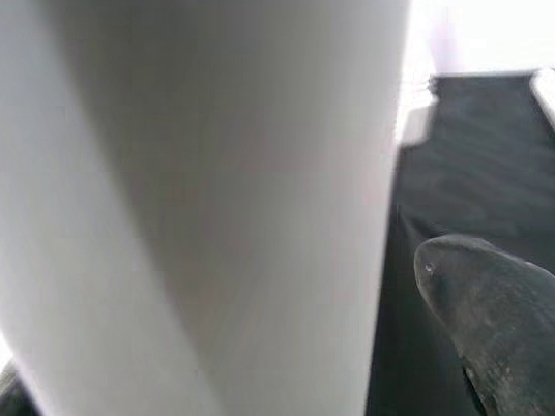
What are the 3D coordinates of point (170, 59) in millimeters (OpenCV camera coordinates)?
(-8, -10, 29)

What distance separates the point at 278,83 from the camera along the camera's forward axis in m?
0.031

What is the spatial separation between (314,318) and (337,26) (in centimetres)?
5.6

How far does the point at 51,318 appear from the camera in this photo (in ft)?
0.117

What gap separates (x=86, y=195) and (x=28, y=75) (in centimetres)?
1.0

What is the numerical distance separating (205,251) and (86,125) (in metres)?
0.013

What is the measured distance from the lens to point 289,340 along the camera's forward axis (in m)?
0.036

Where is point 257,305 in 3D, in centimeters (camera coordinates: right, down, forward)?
(-0.2, 0.8, 3.4)

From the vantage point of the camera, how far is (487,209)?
255 millimetres

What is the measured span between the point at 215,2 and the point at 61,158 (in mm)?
17

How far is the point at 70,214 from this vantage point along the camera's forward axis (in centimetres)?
3.2

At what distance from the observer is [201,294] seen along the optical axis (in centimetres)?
3.3

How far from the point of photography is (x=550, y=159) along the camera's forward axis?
0.987 ft

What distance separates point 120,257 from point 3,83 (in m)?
0.016

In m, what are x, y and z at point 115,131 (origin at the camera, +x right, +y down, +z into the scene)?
(-0.012, -0.006, 0.031)

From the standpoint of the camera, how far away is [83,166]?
0.103 ft

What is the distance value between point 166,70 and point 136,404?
29 mm

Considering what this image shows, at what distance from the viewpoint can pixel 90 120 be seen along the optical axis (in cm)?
3.1
